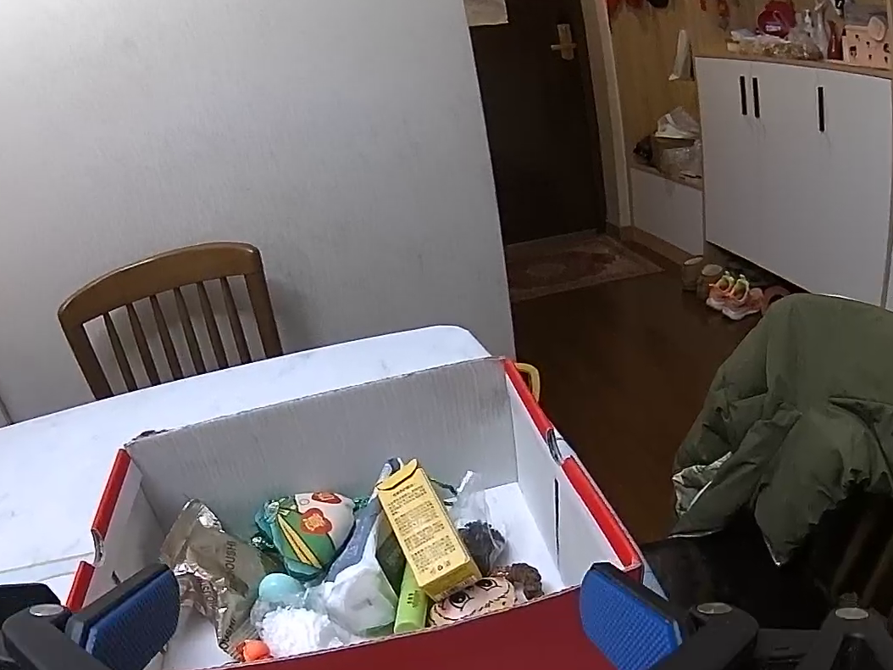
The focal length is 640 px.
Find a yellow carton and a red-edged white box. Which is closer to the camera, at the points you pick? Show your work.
Yellow carton: at (436, 555), depth ≈ 34.1 cm
Red-edged white box: at (521, 666), depth ≈ 26.8 cm
Compare the depths: 26.8 < 34.1
Closer: red-edged white box
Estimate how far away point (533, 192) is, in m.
2.943
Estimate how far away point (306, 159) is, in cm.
128.0
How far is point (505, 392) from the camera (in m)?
0.438
